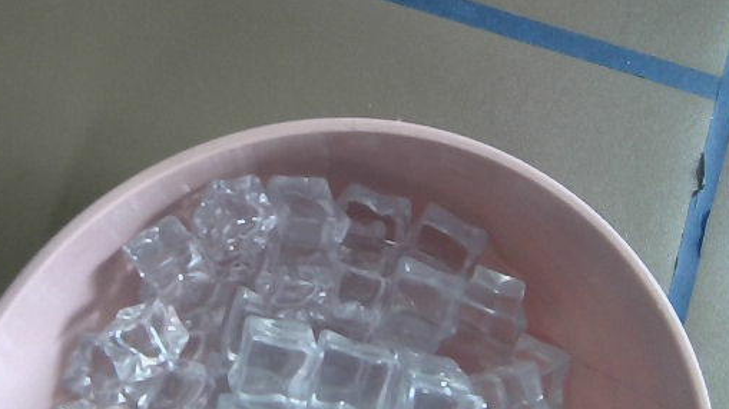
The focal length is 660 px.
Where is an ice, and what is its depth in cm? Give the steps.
Pixel: (355, 376)
Opposite edges: (318, 369), (392, 392)
Size in pixels = √((392 - 318)² + (392 - 369)²) = 77 px
Actual size ≈ 2.4 cm
Depth = focal length · actual size / size in pixels = 660 · 2.4 / 77 = 20.6 cm
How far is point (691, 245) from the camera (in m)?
0.281
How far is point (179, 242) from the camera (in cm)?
20.8
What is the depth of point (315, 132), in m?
0.168
